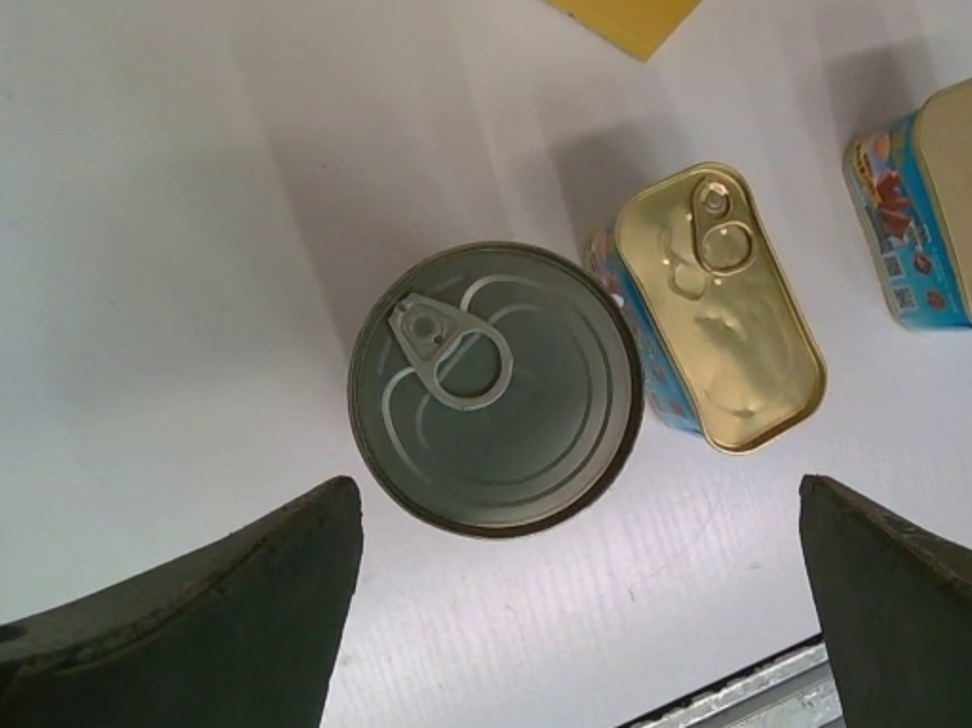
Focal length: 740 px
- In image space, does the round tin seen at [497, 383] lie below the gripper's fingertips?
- No.
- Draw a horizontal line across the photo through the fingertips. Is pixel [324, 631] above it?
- No.
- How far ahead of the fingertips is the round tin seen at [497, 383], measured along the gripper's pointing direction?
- Estimated 4.2 cm.
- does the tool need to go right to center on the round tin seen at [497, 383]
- no
